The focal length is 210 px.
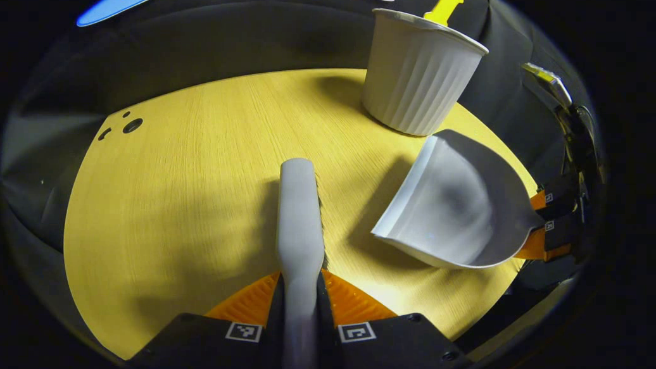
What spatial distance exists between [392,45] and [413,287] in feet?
1.10

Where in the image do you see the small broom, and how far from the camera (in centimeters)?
(298, 216), 12.8 centimeters

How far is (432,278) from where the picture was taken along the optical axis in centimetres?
18.4

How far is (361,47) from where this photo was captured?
16.04 inches

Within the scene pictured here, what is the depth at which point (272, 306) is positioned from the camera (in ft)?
0.29

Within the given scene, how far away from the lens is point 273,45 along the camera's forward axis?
32.1cm

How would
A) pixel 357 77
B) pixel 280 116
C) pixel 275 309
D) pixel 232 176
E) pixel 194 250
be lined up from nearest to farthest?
1. pixel 275 309
2. pixel 194 250
3. pixel 232 176
4. pixel 280 116
5. pixel 357 77

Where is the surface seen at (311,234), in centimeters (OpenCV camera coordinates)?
(-1.0, 3.5, 12.2)

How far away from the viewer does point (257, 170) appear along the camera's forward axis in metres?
0.23

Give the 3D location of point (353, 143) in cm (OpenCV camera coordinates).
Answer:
(3.7, -6.8, 28.9)

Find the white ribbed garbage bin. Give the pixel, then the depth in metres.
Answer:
[419, 78], 0.224 metres

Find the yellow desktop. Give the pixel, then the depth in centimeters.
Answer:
(182, 204), 18.4 centimeters

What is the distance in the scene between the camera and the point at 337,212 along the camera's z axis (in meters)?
0.22

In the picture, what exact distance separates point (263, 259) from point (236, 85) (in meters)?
0.39

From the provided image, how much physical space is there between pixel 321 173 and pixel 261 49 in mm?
341

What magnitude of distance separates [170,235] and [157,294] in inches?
3.08

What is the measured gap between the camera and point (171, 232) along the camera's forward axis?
0.16 metres

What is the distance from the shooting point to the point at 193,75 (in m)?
0.30

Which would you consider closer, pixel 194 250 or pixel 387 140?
pixel 194 250

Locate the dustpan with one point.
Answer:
[454, 210]

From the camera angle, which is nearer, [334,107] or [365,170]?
[365,170]
